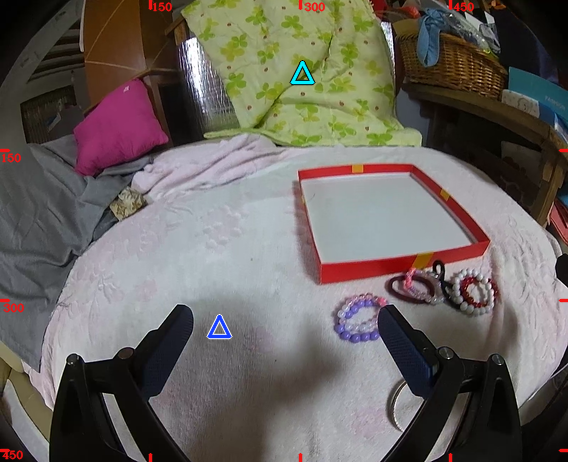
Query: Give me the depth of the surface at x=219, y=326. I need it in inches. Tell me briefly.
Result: The surface at x=219, y=326 sits about 8.6 inches away.
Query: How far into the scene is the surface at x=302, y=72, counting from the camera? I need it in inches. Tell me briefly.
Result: Depth: 27.4 inches.
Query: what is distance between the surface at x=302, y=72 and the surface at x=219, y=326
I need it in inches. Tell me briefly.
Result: ~37.3 inches
